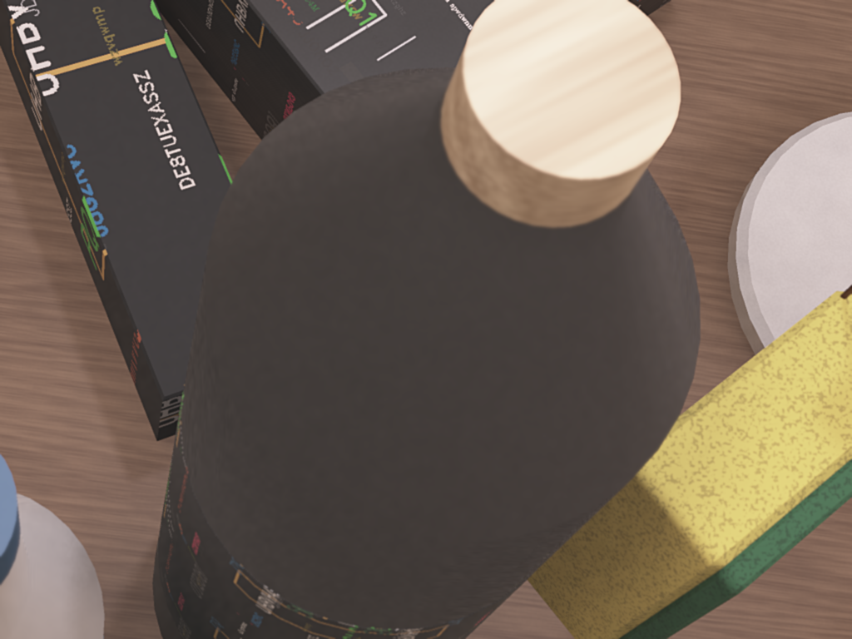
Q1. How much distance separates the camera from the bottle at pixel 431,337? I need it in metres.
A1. Roughly 0.270 m.

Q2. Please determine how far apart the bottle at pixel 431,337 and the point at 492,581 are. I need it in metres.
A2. Somewhere around 0.083 m.

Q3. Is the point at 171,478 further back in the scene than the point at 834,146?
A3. nope

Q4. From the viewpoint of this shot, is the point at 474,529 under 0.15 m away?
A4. nope

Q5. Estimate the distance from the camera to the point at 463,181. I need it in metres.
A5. Roughly 0.250 m from the viewpoint.

